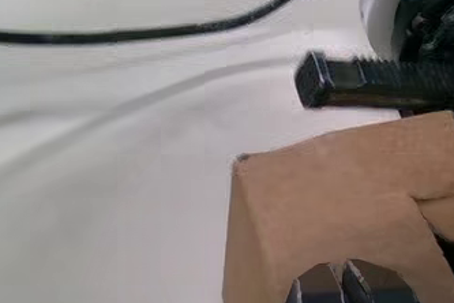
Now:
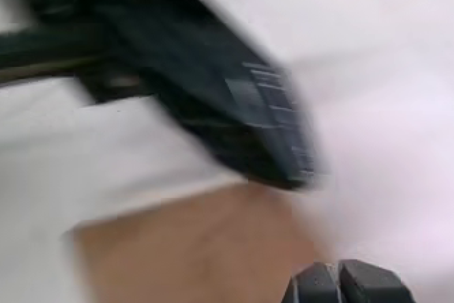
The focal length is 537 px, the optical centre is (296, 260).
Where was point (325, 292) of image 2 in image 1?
on the gripper
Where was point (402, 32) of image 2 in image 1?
out of view
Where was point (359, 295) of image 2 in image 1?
on the gripper
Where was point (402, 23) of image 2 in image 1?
out of view
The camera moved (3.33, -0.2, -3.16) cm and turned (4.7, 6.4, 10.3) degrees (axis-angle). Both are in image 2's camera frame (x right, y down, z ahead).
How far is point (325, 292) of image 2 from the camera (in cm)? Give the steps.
In image 1: it moves with the camera, so can't triangulate
Depth by eye ≈ 7.7 cm
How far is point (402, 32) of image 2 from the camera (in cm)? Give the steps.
In image 1: out of view, so can't triangulate
Depth by eye ≈ 32.3 cm
